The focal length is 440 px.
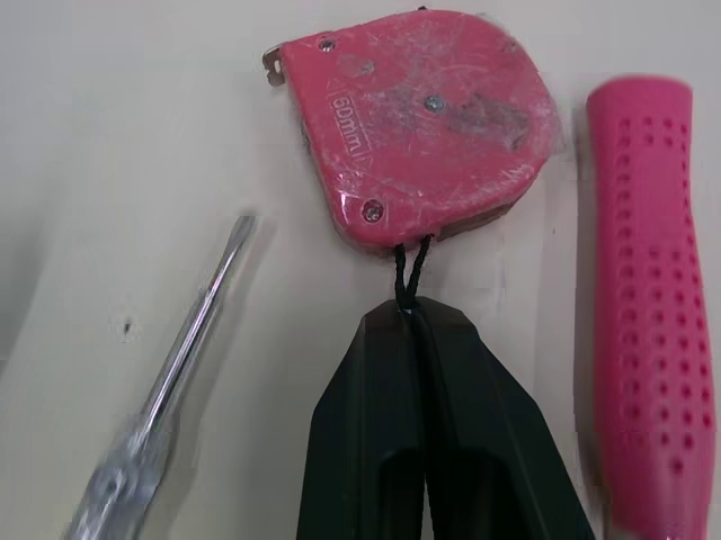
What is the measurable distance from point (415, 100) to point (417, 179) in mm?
20

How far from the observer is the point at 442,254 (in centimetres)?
10.9

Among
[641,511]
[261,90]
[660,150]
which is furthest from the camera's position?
[261,90]

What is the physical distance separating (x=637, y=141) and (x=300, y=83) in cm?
8.0

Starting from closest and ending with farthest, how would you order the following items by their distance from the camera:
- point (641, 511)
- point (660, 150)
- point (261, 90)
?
point (641, 511)
point (660, 150)
point (261, 90)

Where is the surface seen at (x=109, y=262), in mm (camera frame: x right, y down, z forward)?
(-63, -2, 108)

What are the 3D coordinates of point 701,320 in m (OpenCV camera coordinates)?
(0.068, 0.010, 0.089)

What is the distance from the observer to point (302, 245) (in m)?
0.109

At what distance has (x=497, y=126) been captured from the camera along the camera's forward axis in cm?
9.8

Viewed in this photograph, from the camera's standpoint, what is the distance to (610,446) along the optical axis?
0.283ft

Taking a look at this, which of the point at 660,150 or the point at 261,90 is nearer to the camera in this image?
the point at 660,150

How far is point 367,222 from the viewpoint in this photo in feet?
0.304

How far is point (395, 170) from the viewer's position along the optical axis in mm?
96

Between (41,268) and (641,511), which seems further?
(41,268)

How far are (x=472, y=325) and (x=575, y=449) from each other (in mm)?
38

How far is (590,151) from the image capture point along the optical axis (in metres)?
0.116

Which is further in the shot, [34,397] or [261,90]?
[261,90]

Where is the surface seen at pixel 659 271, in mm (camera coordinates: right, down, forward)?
(62, 0, 92)

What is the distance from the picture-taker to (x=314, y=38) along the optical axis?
108 mm

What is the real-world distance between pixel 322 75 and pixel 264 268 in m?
0.048

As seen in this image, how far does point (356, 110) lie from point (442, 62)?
2.4cm

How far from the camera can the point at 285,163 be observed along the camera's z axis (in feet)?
0.385

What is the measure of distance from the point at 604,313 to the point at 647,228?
0.068ft
